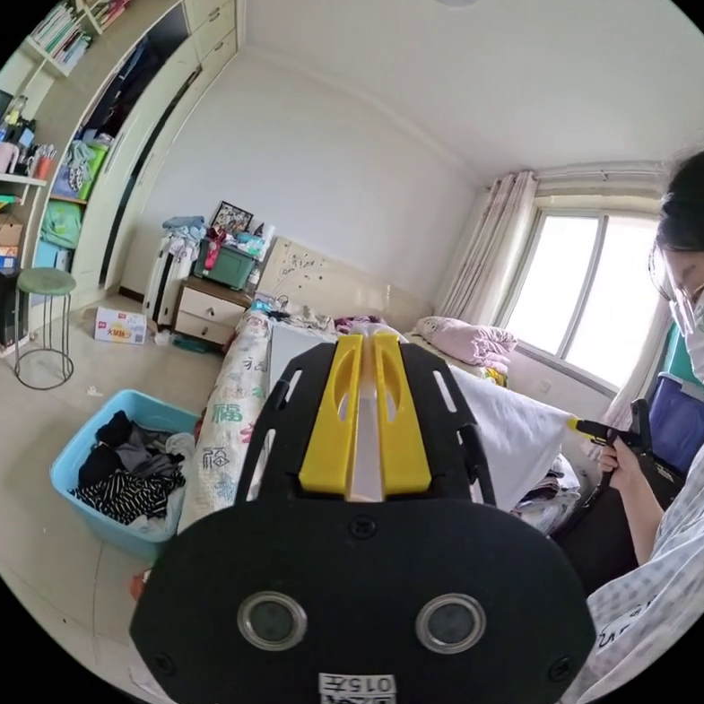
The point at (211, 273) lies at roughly 1.9 m from the camera.
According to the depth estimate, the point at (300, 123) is 1.9 m from the camera.
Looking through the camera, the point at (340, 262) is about 2.5 m away.
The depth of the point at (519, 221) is 2.0 m.
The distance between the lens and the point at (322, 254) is 2.5 m.
